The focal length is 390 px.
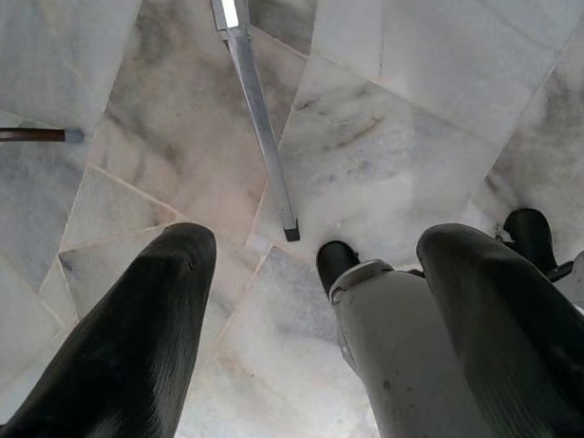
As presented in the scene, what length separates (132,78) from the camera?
2.169 feet

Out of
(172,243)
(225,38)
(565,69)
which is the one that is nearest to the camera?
(172,243)

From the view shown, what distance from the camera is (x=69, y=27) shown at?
0.669m

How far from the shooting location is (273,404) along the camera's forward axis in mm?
649

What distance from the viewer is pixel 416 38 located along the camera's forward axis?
2.049ft

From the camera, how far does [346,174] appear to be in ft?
2.083

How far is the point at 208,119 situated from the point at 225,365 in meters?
0.419

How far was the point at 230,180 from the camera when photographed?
0.649m

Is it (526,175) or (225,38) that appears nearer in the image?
(225,38)

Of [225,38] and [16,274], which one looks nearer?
[225,38]

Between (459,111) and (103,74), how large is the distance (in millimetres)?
606

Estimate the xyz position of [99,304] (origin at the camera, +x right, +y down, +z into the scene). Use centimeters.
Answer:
(-3.3, 1.4, 6.5)

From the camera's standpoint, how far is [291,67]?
2.099 feet

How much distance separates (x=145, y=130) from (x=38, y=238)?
0.271 metres

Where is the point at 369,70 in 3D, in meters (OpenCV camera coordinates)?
(0.129, -0.245, 0.631)

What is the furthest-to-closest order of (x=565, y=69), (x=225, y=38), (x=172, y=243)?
(x=565, y=69) > (x=225, y=38) > (x=172, y=243)

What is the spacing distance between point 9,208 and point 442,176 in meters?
0.753

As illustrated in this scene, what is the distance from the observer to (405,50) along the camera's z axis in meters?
0.626

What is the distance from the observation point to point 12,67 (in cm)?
67.9

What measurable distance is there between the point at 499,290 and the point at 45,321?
793 mm

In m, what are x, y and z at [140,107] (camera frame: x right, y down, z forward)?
(-0.261, -0.191, 0.661)

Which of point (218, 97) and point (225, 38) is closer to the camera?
point (225, 38)

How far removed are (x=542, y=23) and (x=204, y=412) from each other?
33.61 inches
